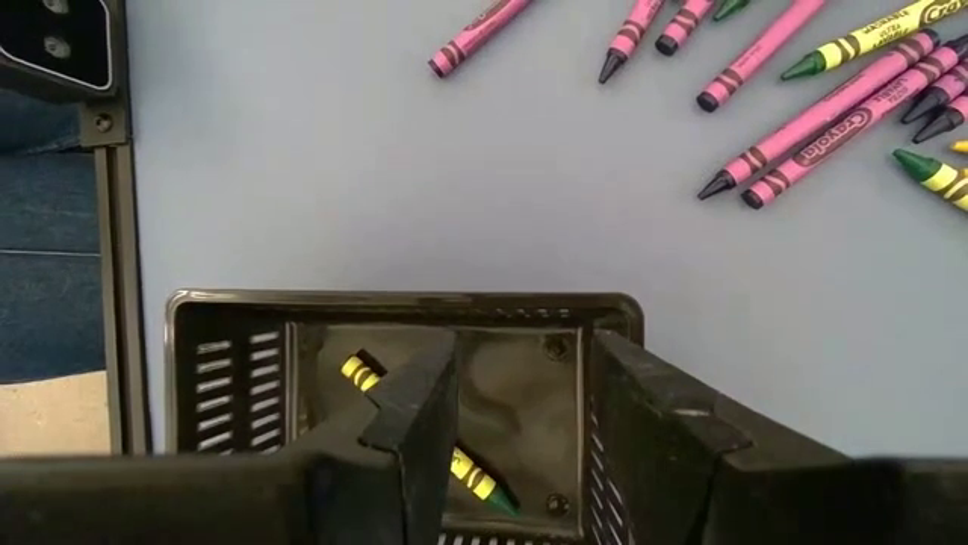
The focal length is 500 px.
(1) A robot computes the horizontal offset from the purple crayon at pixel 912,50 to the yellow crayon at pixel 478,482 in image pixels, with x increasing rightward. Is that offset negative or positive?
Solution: negative
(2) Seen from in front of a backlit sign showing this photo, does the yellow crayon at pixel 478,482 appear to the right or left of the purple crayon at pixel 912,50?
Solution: left
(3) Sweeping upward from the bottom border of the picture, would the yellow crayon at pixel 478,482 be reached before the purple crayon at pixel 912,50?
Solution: yes
